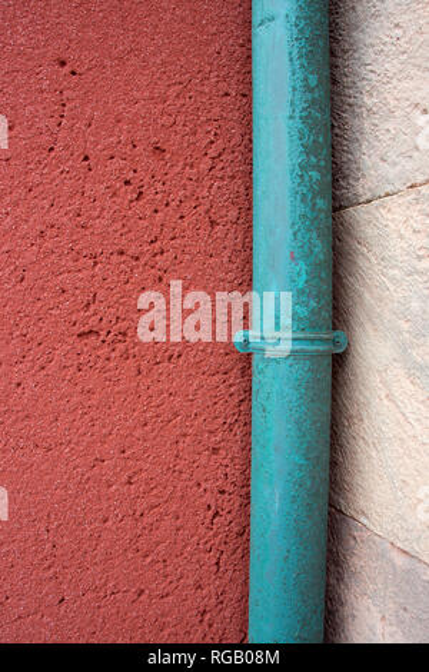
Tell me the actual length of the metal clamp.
14.0 cm.
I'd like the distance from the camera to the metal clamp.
74.8 cm.
